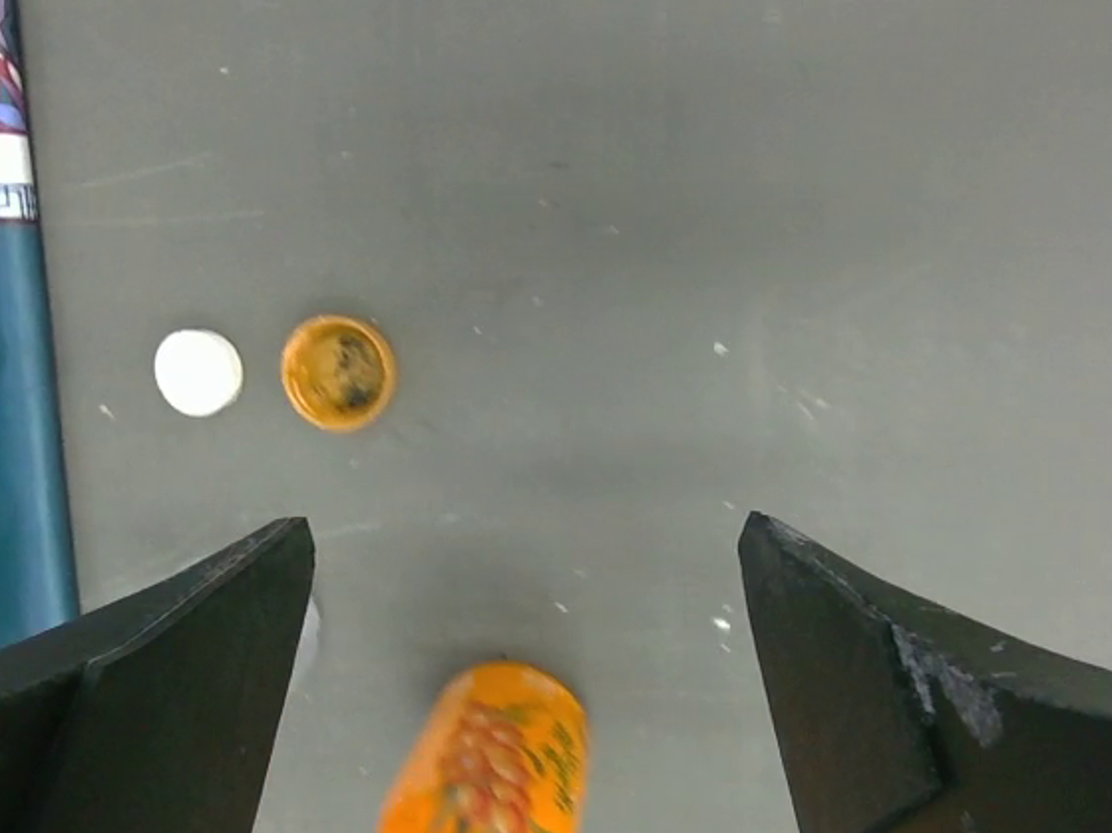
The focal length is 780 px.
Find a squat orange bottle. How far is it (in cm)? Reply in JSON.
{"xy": [478, 824], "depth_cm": 22.1}
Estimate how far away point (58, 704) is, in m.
0.074
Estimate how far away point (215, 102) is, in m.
0.274
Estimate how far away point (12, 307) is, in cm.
29.7
